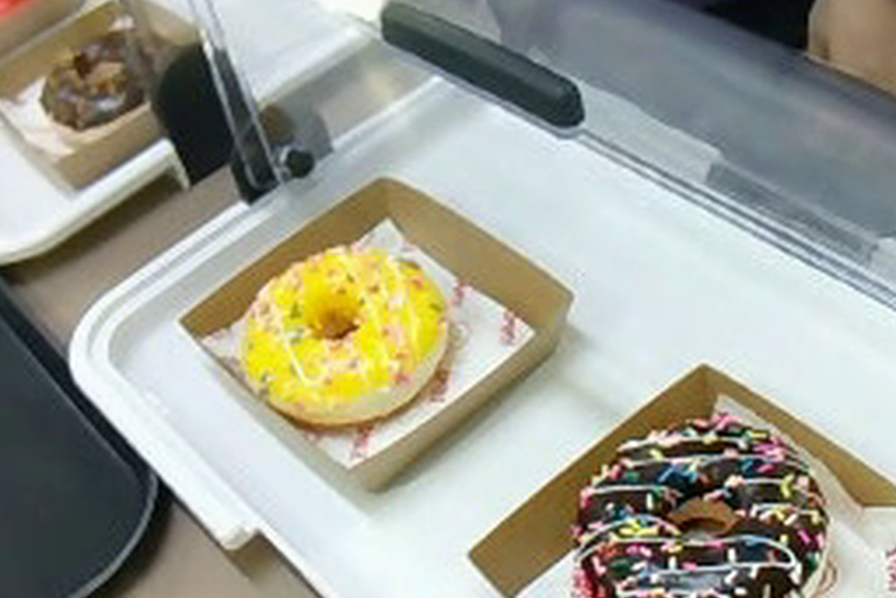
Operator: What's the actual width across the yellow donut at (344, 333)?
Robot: Around 0.094 m, I'd say.
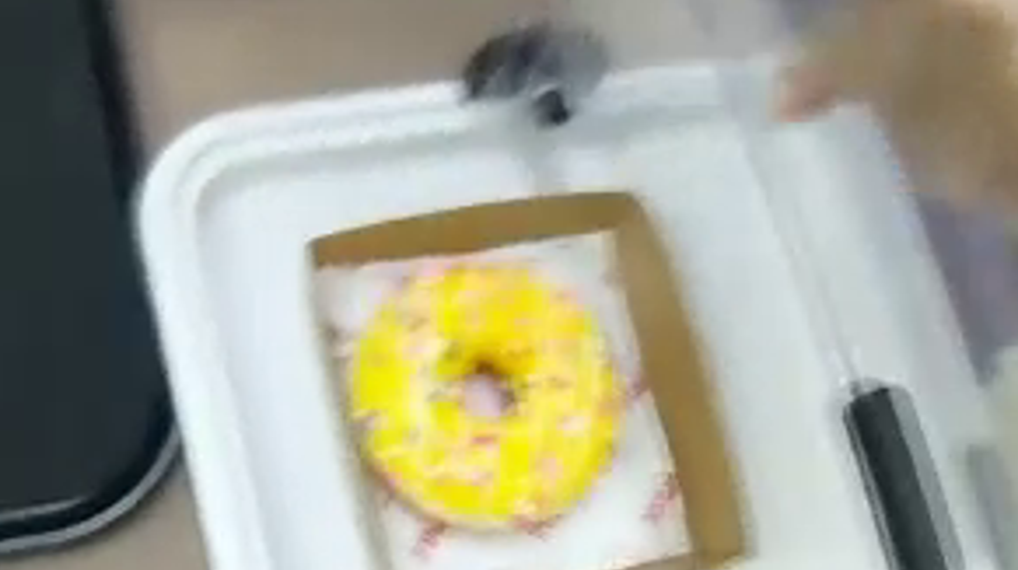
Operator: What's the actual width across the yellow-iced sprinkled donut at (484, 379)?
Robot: Around 0.092 m, I'd say.
